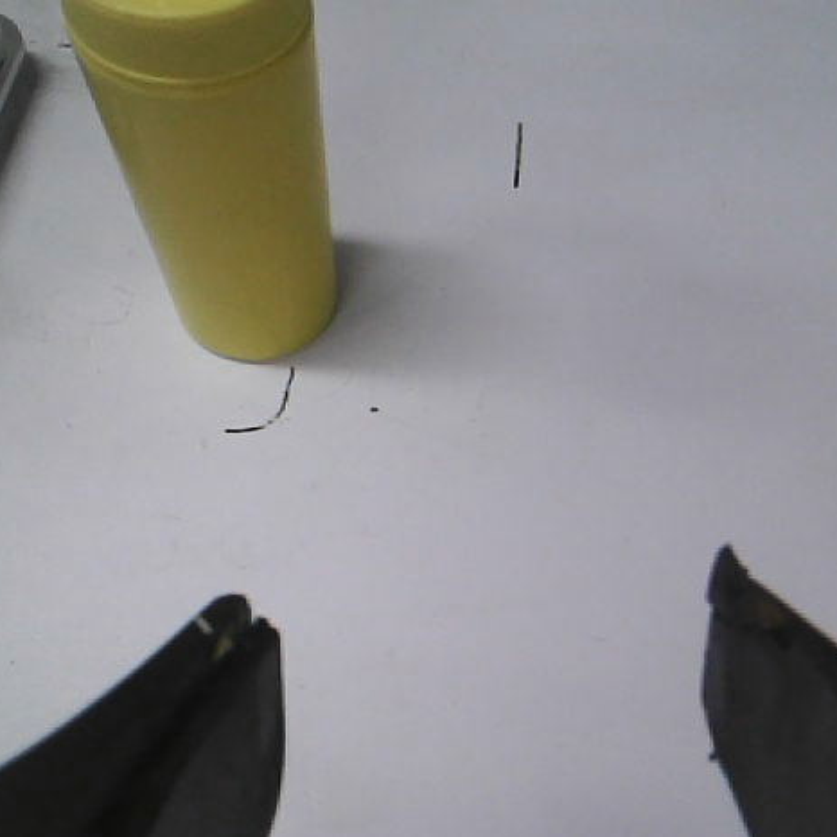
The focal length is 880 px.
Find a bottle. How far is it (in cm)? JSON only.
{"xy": [202, 85], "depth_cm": 22.1}
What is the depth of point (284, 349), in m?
0.343
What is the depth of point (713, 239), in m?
0.391
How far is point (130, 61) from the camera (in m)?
0.214
